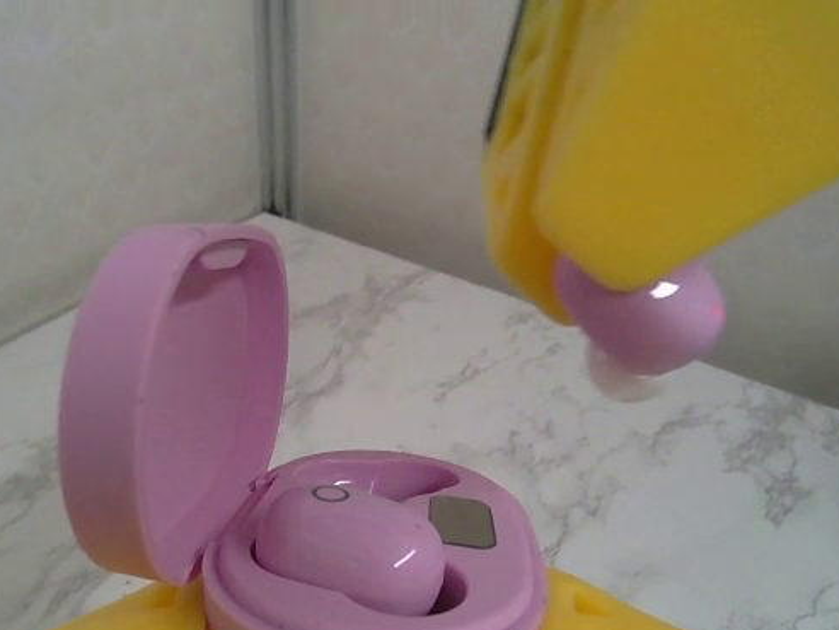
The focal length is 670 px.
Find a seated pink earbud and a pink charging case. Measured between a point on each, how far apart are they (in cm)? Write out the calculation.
Seated pink earbud: pixel (358, 545), depth ≈ 6.8 cm
Pink charging case: pixel (173, 388), depth ≈ 8.3 cm
Gap across the image ≈ 2.9 cm
Depth gap = 8.3 − 6.8 = 1.5 cm
Distance = √(gap across the image² + depth gap²) = √(2.9² + 1.5²) = 3.3 cm
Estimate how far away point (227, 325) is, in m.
0.097
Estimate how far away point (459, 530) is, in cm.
8.2
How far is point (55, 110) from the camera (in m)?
0.561
